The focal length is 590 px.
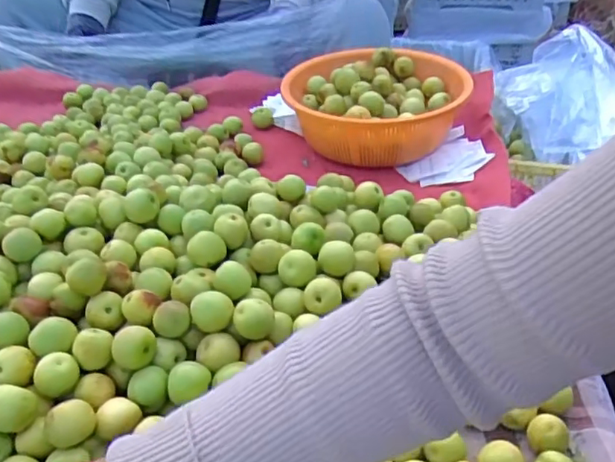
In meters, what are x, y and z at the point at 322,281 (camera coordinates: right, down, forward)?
(0.013, 0.044, 0.507)

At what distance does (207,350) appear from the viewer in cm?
47.5

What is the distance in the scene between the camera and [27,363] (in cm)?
44.4

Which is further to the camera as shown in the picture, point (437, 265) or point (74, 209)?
point (74, 209)

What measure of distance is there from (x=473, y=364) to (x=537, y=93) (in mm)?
1066

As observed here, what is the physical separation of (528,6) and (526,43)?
0.140 metres

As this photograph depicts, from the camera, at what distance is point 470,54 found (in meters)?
1.687

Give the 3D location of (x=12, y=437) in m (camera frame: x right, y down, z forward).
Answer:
(-0.208, 0.145, 0.412)

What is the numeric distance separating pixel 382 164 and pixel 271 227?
29.9 centimetres

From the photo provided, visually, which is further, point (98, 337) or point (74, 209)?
point (74, 209)

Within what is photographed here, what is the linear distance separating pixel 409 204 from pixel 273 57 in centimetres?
55.6

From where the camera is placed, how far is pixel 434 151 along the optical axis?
84.2cm

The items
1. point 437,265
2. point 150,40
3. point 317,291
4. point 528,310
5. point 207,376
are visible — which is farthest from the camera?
point 150,40

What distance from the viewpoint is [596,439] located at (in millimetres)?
441

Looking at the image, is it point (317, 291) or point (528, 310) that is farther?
point (317, 291)

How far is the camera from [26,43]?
1.325m

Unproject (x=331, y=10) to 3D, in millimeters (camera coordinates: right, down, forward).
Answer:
(44, -403, 1068)

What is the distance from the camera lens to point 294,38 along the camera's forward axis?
3.531 ft

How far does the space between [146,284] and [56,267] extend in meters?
0.096

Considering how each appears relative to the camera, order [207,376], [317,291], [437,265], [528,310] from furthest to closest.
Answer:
[317,291] → [207,376] → [437,265] → [528,310]

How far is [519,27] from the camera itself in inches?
80.65

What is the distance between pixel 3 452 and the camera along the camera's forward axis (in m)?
0.408

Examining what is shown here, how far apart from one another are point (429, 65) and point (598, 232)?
0.730 m
